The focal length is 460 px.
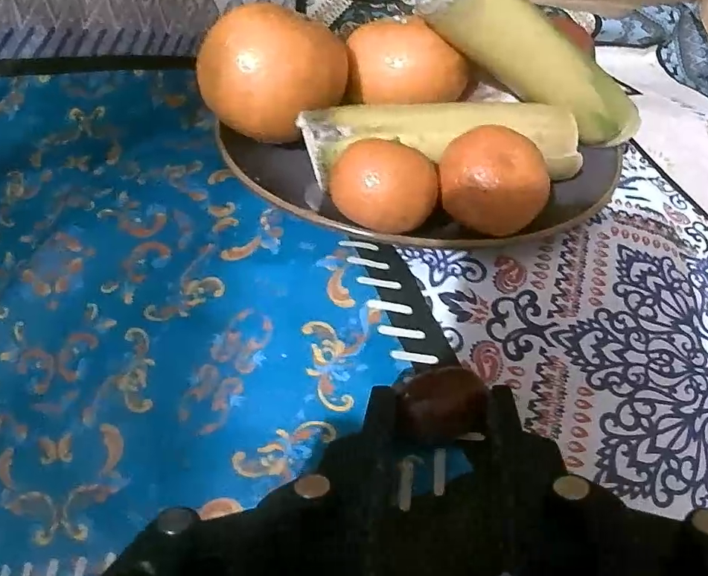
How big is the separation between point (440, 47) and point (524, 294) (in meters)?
0.11

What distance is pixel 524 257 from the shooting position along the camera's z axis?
6.55 inches

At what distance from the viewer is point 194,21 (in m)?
0.21

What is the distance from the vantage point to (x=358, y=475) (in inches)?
3.26

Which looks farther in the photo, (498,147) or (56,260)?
(56,260)

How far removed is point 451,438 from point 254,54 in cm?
14.6

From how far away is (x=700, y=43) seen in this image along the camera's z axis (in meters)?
0.29

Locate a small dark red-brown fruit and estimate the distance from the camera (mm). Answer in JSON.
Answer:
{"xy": [444, 407], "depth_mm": 115}

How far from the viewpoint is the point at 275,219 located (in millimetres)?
176

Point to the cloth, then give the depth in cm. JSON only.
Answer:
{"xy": [71, 288], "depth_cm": 15.5}

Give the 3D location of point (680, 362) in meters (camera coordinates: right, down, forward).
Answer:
(0.114, 0.027, 0.131)

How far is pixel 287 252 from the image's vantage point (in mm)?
166

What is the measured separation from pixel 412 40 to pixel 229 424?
16.7 cm

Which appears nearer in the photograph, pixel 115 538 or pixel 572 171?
pixel 115 538

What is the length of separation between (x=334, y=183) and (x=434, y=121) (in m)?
0.05

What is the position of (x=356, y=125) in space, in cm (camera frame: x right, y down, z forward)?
(0.0, -5.6, 15.1)

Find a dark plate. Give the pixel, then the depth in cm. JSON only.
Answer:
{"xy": [265, 176], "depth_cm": 17.0}

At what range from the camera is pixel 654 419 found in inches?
4.68

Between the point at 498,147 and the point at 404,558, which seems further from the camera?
the point at 498,147

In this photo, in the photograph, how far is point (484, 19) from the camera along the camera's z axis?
15.1cm
